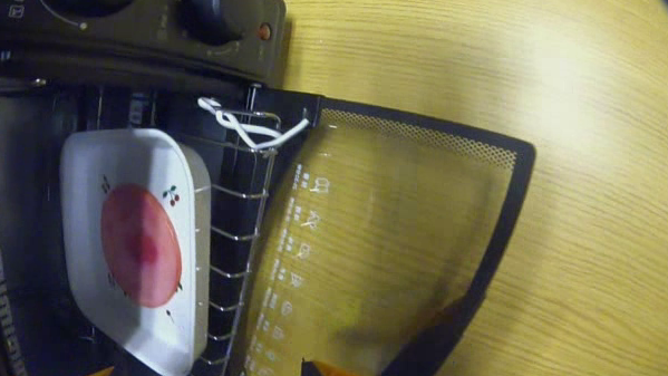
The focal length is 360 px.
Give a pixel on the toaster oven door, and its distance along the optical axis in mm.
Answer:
(383, 254), 202 mm

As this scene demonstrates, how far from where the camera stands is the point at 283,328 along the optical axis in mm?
224

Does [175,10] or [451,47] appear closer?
[175,10]

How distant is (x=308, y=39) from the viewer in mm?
216

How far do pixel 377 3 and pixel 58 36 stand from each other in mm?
181

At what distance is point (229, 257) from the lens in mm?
182

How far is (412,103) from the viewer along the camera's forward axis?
0.20 m

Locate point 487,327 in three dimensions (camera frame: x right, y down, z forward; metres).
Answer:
(0.096, 0.084, 0.178)

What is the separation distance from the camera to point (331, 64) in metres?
0.21

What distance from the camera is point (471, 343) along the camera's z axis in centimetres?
18.1

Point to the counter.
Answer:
(549, 87)

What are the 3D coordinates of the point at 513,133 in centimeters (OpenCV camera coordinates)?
(10.1, -3.4, 17.5)

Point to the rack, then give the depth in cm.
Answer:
(231, 254), 18.2 cm

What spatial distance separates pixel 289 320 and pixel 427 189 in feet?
0.43

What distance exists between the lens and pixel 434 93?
0.624ft

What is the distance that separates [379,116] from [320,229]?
8.3 centimetres

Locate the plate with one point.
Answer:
[137,243]

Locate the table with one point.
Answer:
(493, 9)

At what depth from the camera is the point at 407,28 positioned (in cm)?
19.3

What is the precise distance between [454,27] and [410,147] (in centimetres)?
8.9
